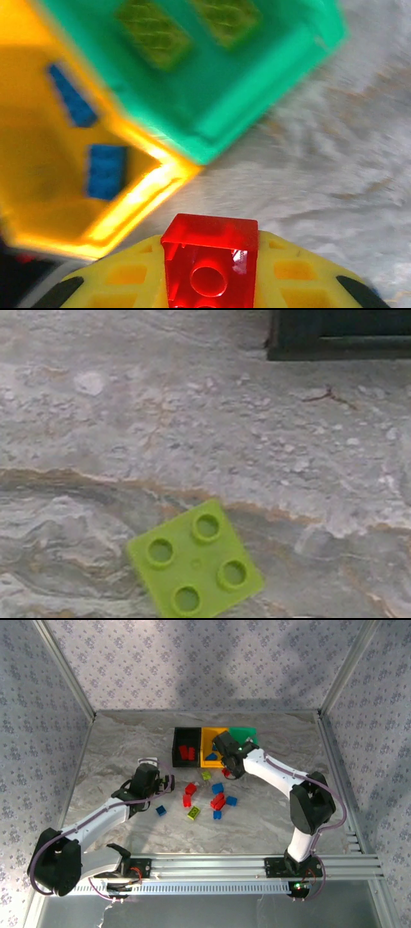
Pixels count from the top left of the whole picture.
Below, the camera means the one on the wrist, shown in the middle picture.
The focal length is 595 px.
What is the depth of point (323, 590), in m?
0.199
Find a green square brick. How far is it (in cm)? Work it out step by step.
Pixel: (197, 566)
Endpoints: (148, 592), (240, 539)
Span in the image = √((240 − 148)² + (592 − 539)²) = 106 px
Actual span ≈ 3.2 cm
Depth = focal length × actual span ÷ span in the image = 595 × 3.2 ÷ 106 = 18.0 cm
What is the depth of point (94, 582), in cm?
19.5
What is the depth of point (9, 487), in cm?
20.4
